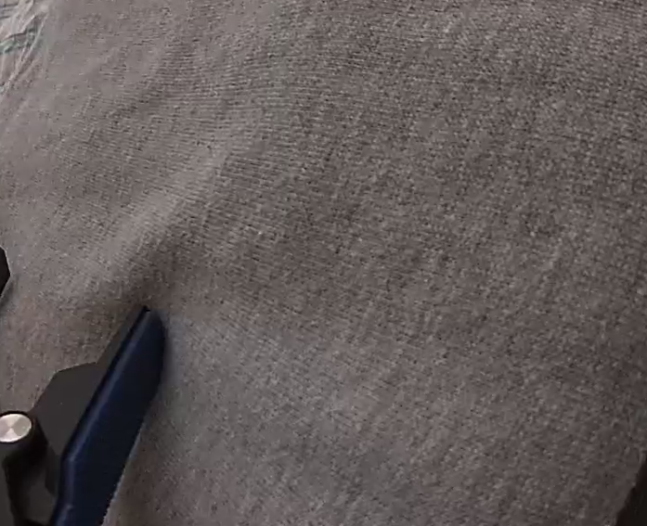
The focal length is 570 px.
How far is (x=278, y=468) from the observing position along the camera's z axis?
77 millimetres

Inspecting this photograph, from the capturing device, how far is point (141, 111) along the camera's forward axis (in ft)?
0.413

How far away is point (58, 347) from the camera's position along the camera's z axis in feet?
0.406

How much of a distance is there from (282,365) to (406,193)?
30mm

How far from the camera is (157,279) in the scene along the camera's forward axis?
4.10 inches

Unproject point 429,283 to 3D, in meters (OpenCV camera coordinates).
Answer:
(0.013, 0.003, 0.072)

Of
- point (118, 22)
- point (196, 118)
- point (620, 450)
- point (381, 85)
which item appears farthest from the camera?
point (118, 22)

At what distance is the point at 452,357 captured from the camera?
68 mm

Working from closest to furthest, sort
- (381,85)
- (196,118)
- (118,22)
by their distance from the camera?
(381,85), (196,118), (118,22)

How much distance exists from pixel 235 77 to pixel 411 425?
0.071 m

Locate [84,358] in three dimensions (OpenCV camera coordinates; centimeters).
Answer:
(-5.1, 2.2, 11.6)

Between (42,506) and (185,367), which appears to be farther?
(185,367)

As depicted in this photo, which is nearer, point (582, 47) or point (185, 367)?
point (582, 47)

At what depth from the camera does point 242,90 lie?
3.99 inches

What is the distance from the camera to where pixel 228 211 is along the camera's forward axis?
0.096 metres

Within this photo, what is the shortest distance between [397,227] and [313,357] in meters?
0.021

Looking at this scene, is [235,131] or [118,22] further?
[118,22]

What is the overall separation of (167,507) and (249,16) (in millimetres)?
94

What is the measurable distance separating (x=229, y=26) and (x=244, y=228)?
46mm

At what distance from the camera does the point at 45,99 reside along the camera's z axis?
169mm

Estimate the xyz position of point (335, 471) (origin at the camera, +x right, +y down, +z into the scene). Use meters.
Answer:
(0.002, 0.027, 0.071)

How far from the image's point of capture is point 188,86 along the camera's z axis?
115 mm
